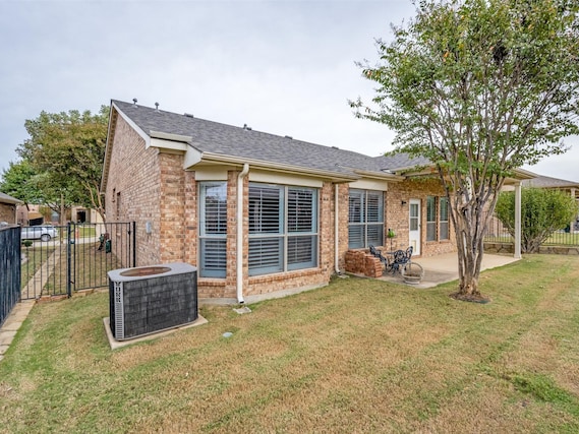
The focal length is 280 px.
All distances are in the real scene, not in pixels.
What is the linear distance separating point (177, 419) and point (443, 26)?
7.30 meters

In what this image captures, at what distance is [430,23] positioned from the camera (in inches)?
213

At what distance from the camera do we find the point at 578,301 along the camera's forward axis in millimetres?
5560

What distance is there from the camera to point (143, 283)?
14.0ft

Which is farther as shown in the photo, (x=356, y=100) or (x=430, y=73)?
(x=356, y=100)

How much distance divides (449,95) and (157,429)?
6.96 metres

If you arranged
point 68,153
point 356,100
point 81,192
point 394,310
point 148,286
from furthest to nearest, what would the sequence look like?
point 81,192 > point 68,153 > point 356,100 > point 394,310 > point 148,286

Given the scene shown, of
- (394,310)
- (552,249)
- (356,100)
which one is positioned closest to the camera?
(394,310)

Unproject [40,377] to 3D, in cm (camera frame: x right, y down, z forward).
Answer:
(-284, 184, 332)

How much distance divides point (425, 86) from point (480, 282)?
5.25m

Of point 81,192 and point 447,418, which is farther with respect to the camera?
point 81,192

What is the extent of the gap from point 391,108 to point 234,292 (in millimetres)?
5362

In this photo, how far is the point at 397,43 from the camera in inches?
228

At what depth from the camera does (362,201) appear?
9.15 m

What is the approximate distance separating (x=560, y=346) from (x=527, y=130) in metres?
4.10

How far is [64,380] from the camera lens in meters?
3.24

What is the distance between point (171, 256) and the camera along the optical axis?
5.92 metres

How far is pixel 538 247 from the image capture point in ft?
40.6

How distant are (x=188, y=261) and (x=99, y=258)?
29.4 ft

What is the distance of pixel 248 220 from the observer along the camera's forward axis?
599 cm

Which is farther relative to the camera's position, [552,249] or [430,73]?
[552,249]

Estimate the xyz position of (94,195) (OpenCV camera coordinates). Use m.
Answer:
(-13.92, -1.52, 20.57)

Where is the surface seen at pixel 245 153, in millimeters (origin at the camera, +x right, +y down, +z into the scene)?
(-925, -1343, 6003)
